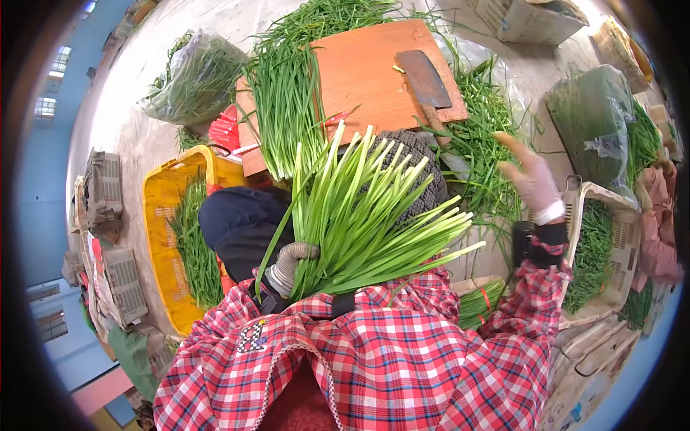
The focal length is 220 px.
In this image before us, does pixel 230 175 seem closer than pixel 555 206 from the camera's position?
No

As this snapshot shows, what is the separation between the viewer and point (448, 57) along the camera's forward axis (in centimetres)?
54.1

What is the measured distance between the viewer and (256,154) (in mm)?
536

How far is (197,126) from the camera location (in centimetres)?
91.9

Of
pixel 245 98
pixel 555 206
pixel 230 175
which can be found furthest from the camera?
pixel 230 175

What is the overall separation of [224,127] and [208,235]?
0.519m

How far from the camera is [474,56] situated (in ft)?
1.748

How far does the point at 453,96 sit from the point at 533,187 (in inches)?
13.75

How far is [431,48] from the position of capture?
454 millimetres

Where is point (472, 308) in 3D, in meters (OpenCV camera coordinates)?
(0.452, 0.366, 0.698)

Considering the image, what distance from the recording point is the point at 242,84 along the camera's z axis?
0.536 meters

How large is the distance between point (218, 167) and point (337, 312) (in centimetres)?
55.3

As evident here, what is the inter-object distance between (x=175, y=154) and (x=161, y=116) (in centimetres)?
39.2

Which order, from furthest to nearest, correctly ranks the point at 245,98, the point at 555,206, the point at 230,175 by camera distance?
the point at 230,175 → the point at 245,98 → the point at 555,206

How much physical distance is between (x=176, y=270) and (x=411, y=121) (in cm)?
106.0

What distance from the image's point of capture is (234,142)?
733mm

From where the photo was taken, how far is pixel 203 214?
0.409 metres

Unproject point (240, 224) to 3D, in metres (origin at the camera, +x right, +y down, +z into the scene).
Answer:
(-0.241, 0.025, 0.426)

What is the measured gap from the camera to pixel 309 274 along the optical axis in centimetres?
31.6

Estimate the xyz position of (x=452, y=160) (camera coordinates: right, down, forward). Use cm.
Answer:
(27.2, -14.4, 55.2)

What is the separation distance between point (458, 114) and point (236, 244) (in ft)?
1.952
